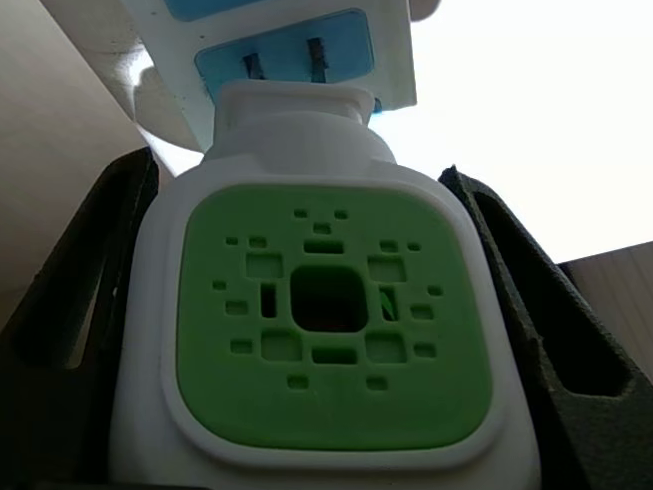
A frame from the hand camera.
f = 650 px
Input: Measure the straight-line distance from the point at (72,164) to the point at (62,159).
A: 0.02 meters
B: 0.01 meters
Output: A
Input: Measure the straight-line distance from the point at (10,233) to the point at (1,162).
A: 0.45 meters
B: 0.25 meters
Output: B
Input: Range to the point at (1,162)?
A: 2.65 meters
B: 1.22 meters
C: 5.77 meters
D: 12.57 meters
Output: B
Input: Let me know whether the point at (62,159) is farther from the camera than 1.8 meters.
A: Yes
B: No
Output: B
